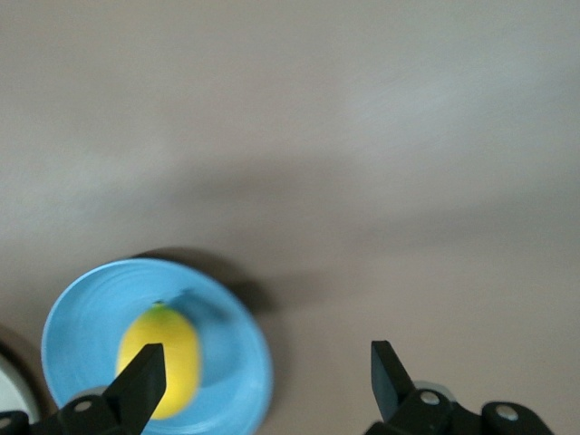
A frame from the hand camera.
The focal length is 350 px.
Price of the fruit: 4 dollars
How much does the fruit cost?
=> The fruit costs 4 dollars.
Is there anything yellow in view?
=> Yes, there is.
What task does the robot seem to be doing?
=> It seems to be picking up a lemon from a plate or putting it there.
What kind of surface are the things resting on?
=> They are on a smooth, plain, greyish-beige surface.
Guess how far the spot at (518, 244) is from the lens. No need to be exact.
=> Roughly 279 millimeters from the viewpoint.
